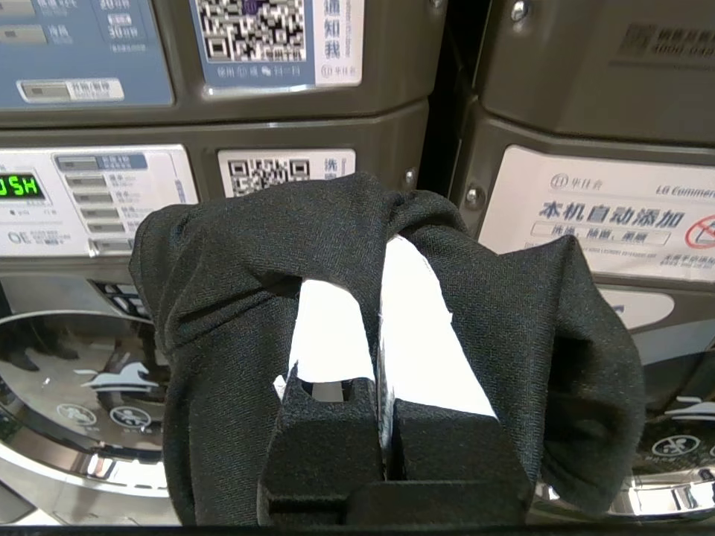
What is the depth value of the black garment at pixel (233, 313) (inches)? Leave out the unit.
5.3
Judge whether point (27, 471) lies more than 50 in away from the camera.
No
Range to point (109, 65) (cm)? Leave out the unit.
28.5
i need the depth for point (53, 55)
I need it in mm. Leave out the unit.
276
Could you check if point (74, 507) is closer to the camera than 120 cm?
Yes
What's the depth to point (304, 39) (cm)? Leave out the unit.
29.3
